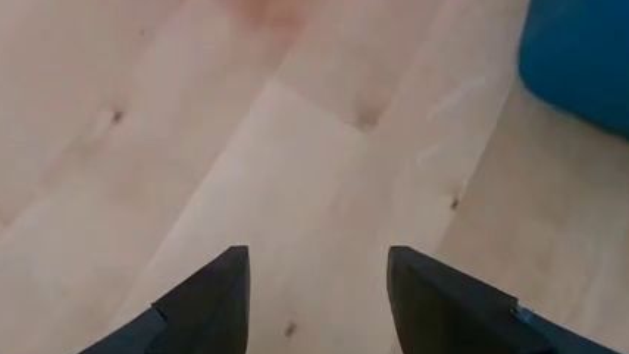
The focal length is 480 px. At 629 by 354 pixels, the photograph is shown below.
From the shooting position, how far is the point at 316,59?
204mm

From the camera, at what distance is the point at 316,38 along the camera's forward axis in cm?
20.6

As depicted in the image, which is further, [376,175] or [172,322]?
[376,175]

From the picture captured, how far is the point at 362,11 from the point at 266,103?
2.54 inches

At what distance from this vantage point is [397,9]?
0.221m

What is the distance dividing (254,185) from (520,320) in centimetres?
12.3

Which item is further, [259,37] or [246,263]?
[259,37]

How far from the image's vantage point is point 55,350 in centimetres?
14.8

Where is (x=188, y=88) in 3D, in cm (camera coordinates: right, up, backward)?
(-5.0, 3.5, -18.5)

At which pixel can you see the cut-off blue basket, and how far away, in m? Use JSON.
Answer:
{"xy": [626, 71], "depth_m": 0.189}

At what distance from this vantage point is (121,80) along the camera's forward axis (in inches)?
7.03

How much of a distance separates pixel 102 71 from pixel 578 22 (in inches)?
7.13

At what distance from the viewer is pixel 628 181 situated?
0.751 feet

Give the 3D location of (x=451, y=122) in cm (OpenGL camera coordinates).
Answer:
(5.9, 2.3, -21.3)

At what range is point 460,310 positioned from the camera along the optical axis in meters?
0.076

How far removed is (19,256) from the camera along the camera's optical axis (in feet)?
0.502

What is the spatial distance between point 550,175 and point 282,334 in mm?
138

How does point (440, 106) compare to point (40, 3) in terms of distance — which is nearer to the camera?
point (40, 3)
